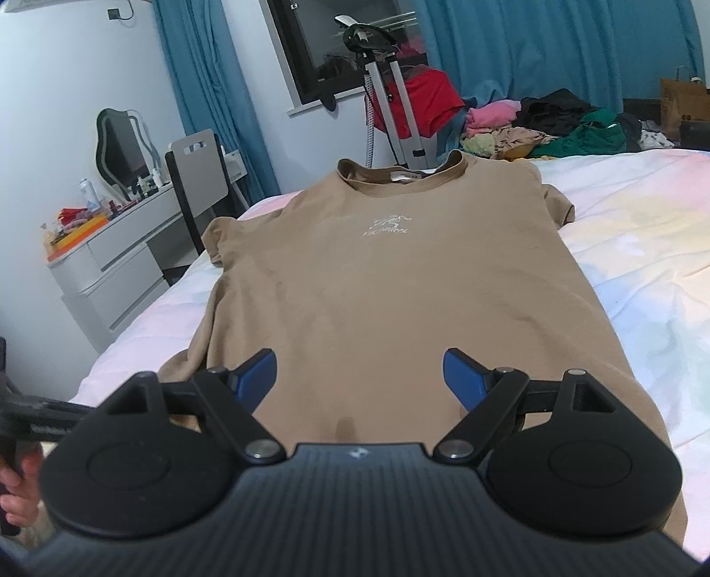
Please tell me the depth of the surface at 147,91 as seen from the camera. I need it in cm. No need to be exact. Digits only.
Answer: 141
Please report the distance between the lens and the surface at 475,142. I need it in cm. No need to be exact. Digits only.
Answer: 118
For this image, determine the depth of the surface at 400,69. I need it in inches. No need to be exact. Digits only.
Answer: 42
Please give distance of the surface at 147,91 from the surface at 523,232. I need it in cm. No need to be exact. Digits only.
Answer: 208
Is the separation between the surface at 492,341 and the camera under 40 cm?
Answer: Yep.
